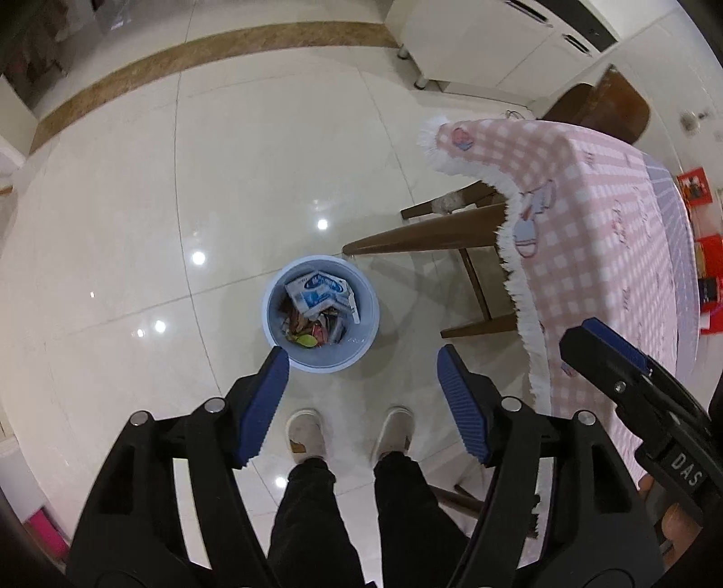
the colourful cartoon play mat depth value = no colourful cartoon play mat in view
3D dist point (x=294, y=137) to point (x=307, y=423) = 0.917 metres
